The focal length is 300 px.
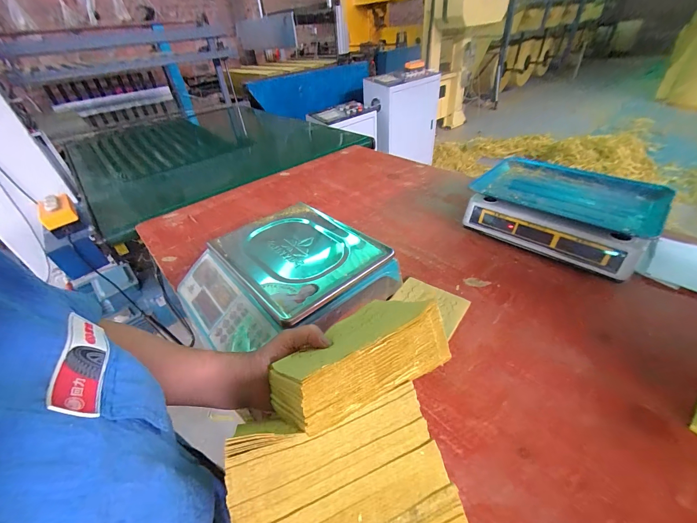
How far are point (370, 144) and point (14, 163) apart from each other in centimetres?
132.0

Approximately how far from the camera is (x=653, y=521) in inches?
11.53

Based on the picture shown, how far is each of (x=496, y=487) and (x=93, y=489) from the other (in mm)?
365

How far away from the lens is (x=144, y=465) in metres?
0.192

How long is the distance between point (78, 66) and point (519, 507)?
119.34 inches

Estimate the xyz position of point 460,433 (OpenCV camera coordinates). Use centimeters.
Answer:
(14.0, 21.6, 37.1)

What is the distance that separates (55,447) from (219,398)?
0.181 metres

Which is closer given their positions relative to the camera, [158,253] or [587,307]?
[587,307]

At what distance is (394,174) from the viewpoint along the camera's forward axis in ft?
3.399

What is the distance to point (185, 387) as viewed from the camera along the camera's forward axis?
321mm

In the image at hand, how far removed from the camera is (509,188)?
67.9 cm

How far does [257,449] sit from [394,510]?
0.375 ft

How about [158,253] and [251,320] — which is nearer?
[251,320]

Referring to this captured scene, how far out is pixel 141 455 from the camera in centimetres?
19.2

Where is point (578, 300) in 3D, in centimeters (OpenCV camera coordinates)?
(40.4, 6.9, 52.1)

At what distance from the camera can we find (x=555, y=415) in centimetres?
37.5

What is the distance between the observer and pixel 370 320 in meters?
0.360

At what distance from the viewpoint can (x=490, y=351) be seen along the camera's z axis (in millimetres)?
460

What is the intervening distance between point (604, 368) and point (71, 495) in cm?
57.0

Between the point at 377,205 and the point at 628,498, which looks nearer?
the point at 628,498

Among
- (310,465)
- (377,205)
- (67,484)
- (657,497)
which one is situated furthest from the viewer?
(377,205)

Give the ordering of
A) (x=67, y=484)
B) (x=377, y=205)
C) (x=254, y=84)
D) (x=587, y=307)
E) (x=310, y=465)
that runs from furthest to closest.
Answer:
(x=254, y=84), (x=377, y=205), (x=587, y=307), (x=310, y=465), (x=67, y=484)

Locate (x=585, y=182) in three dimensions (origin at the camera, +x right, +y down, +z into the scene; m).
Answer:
(0.532, -0.178, 0.665)
